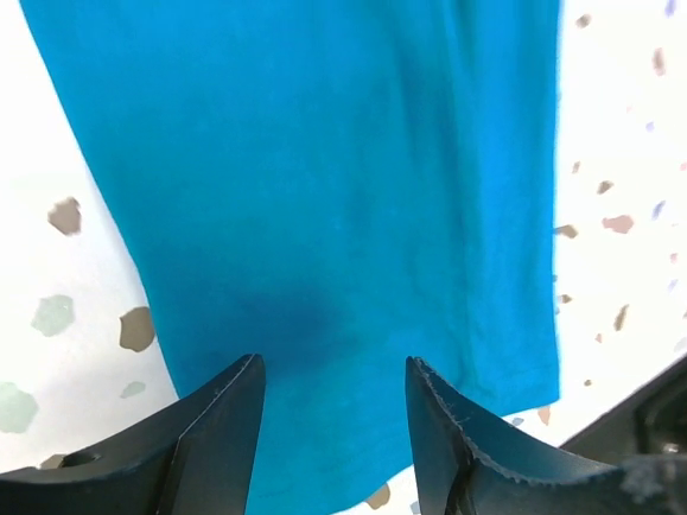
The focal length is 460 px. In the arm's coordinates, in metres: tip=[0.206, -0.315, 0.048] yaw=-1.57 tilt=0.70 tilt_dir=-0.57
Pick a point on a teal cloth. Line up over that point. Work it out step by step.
Teal cloth: pixel (323, 172)
Where the gripper would land: (296, 326)
Error right in the image: about 0.012 m
Error up in the image: about 0.059 m
Image right, in the arm's axes = (cos(yaw), sin(yaw)) = (cos(-1.57), sin(-1.57)) = (0.001, -1.000)
Image up, in the arm's axes = (-sin(yaw), cos(yaw)) = (1.000, 0.001)
Move = error right * image right + error up * image up = 0.012 * (0.001, -1.000) + 0.059 * (1.000, 0.001) = (0.059, -0.012) m
New position = tip + move = (0.206, -0.315) + (0.059, -0.012) = (0.265, -0.327) m
Distance to move = sqrt(0.059^2 + (-0.012)^2) = 0.060 m
Lined up before the move (within 0.02 m)? 0.060 >= 0.02, so no
